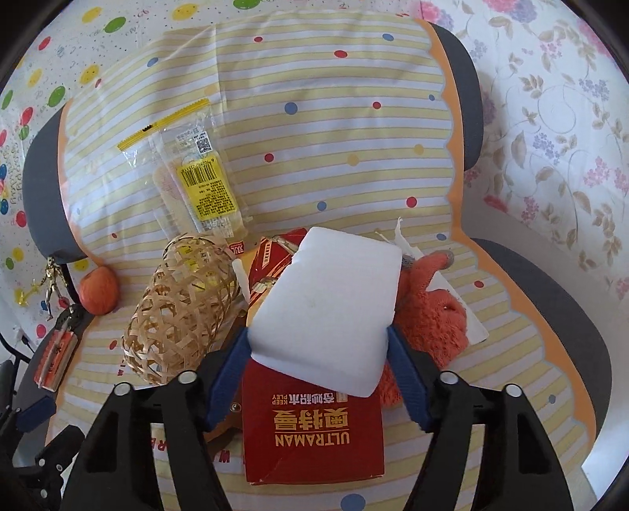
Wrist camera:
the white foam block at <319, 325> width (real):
66 mm.
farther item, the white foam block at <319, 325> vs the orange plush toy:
The orange plush toy.
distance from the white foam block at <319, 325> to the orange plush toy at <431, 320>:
80 mm.
